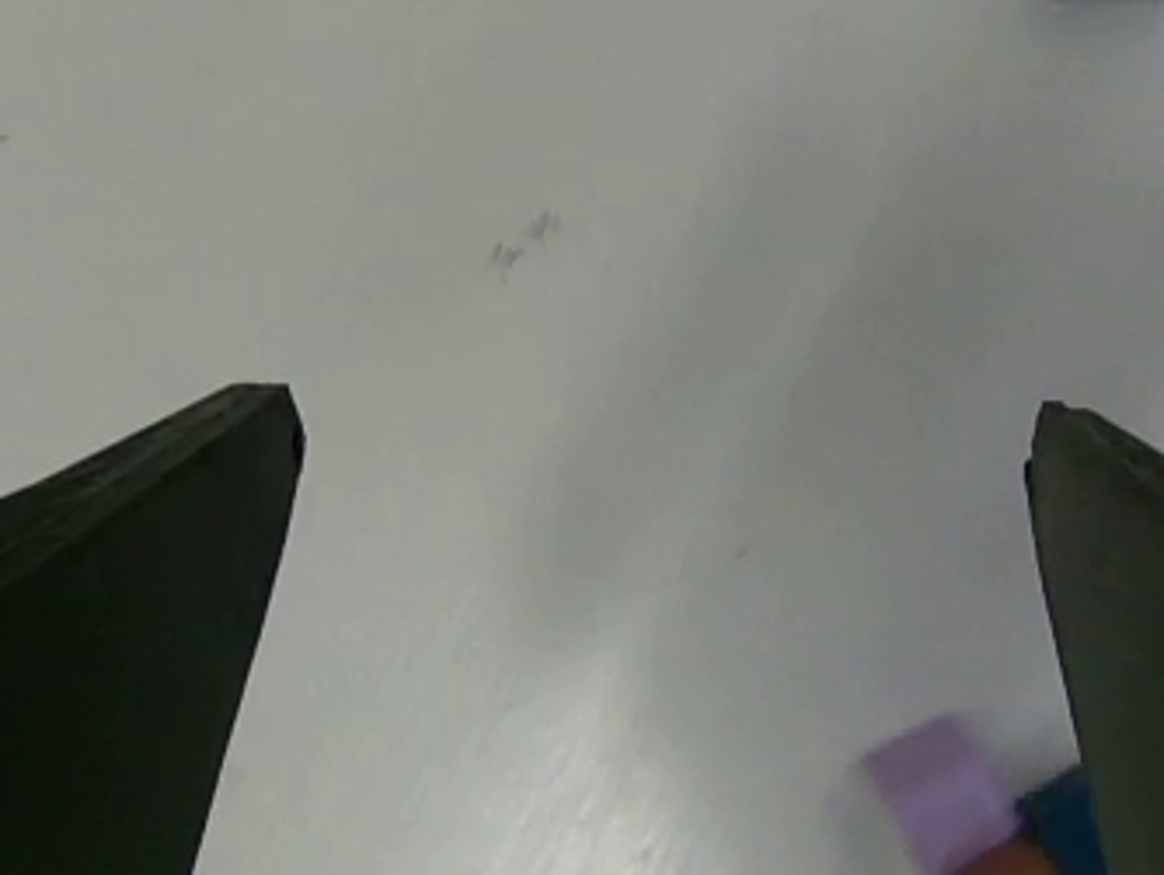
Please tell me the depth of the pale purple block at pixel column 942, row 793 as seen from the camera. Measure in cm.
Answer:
35.9
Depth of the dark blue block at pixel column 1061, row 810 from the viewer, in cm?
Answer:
35.4
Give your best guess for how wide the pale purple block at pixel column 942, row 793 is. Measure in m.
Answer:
0.028
